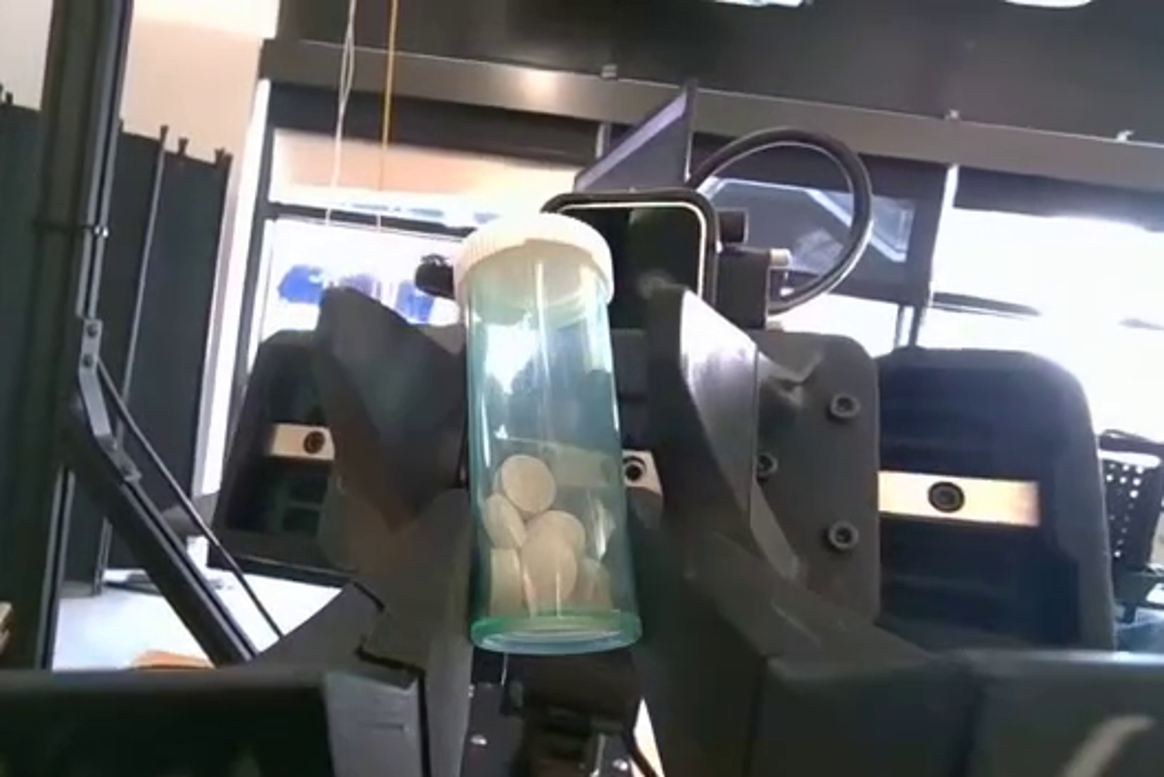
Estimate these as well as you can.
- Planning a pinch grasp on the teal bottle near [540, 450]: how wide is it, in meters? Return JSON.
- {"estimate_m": 0.021}
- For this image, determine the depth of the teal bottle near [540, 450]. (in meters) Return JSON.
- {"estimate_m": 0.097}
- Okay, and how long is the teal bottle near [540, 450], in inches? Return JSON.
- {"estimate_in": 2.4}
